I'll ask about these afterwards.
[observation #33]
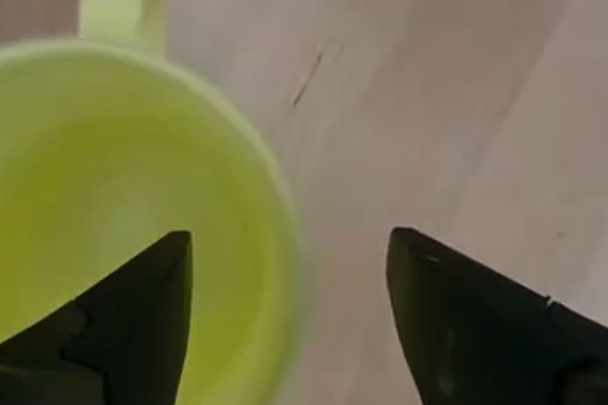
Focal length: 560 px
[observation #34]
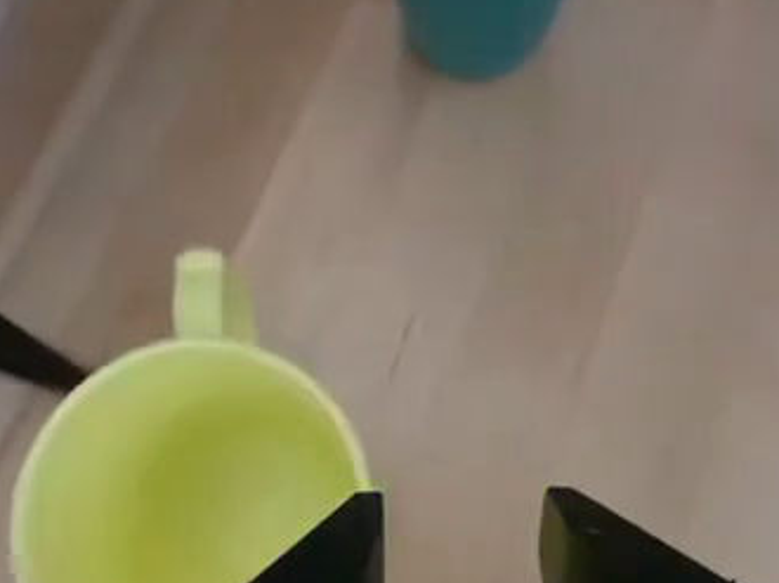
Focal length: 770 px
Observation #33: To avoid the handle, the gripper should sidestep right.
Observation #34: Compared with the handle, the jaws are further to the right in the image.
